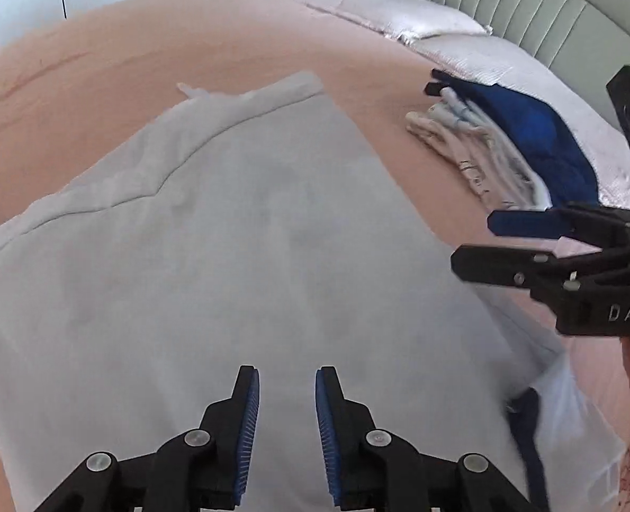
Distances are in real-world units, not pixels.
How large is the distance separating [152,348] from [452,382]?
6.22 inches

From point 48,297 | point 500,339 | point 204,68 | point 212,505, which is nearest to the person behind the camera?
point 212,505

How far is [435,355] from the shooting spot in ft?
0.549

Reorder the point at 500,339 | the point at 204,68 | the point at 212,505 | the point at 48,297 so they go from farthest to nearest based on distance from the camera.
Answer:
1. the point at 204,68
2. the point at 500,339
3. the point at 48,297
4. the point at 212,505

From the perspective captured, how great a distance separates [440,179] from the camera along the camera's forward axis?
25.5 cm

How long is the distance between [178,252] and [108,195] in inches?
2.83

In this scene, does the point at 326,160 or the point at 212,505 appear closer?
the point at 212,505

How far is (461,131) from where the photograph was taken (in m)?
0.284

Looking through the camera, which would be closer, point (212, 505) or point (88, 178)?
point (212, 505)

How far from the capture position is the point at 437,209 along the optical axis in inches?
9.14

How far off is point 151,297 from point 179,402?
0.185 ft

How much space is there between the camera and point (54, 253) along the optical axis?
0.150 m

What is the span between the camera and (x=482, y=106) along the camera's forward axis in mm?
291

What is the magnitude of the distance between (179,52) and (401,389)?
413mm

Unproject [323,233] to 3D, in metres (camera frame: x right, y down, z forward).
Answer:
(0.005, -0.014, 0.194)

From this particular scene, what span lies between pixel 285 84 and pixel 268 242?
19.2 centimetres

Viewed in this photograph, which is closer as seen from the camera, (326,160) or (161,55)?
(326,160)

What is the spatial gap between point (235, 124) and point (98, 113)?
0.441 feet

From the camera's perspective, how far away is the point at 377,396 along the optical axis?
0.149 metres

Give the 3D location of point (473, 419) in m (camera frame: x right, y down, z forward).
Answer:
(0.090, 0.087, 0.149)

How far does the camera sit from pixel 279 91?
0.913 ft

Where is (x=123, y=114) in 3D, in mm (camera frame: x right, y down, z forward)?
(-163, -130, 232)

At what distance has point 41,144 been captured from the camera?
19.9cm
